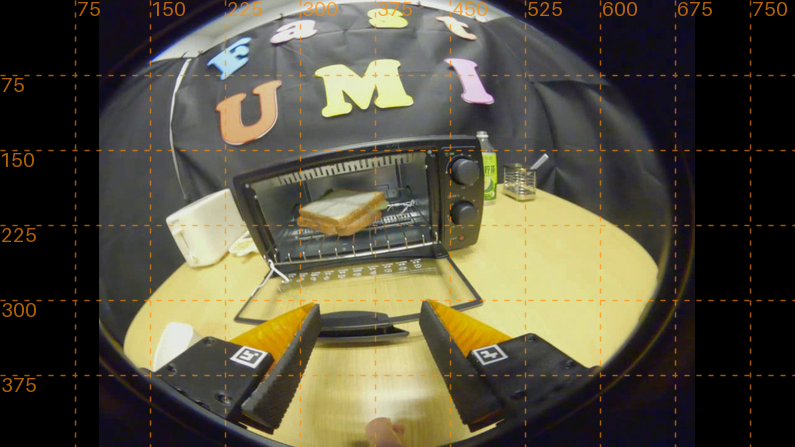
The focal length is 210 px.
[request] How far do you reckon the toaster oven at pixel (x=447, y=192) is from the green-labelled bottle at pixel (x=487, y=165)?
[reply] About 25.8 centimeters.
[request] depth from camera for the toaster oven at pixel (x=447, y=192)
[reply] About 24.5 centimeters.
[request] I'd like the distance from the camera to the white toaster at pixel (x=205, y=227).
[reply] About 29.6 centimeters.
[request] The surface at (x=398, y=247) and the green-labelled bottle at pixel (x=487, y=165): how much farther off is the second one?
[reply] About 14.2 centimeters.
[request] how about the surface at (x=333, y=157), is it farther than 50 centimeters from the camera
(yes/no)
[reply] No.
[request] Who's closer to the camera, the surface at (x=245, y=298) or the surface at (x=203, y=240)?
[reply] The surface at (x=245, y=298).
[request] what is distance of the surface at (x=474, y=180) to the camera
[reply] About 23.2 centimeters.
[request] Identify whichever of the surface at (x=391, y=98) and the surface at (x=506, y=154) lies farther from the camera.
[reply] The surface at (x=506, y=154).
